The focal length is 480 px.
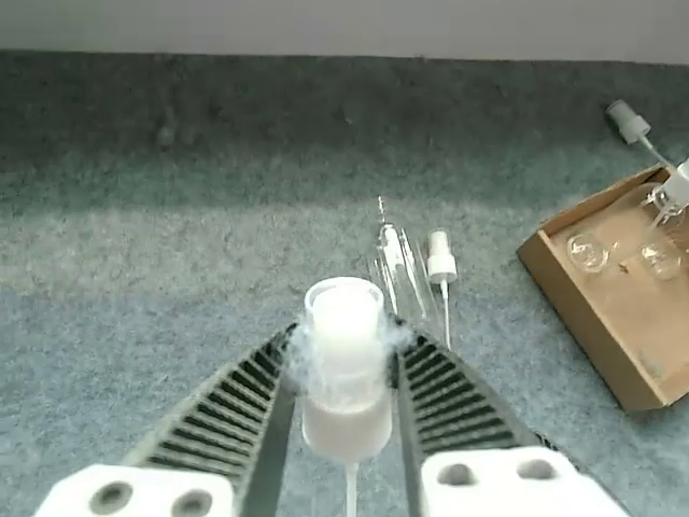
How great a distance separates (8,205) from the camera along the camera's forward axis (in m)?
0.372

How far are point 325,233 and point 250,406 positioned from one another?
0.995 ft

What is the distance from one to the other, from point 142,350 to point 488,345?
0.840 feet

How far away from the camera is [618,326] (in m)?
0.395

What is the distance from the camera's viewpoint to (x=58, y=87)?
41.5 cm

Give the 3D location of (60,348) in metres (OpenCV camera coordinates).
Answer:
(-0.196, 0.063, 0.338)

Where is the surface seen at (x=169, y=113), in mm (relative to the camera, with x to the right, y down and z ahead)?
(-150, -123, 418)

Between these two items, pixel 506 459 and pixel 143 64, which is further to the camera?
pixel 143 64

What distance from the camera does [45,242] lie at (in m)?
0.364

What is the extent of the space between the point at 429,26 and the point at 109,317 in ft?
1.214

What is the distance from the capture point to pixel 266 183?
40.6 centimetres

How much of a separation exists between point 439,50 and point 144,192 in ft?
1.013

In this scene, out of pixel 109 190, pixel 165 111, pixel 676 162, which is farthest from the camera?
pixel 676 162

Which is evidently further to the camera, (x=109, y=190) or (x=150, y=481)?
(x=109, y=190)

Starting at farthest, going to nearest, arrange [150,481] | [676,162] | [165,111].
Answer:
[676,162]
[165,111]
[150,481]

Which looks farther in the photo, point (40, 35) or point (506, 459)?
point (40, 35)

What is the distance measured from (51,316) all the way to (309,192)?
0.695 ft

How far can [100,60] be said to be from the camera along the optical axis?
43.0cm

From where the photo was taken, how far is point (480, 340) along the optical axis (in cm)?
37.8

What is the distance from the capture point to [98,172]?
390 millimetres

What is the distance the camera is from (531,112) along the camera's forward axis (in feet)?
1.537

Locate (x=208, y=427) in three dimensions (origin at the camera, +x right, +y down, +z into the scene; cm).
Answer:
(-2.5, 3.1, 9.0)

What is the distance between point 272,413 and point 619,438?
36.1cm
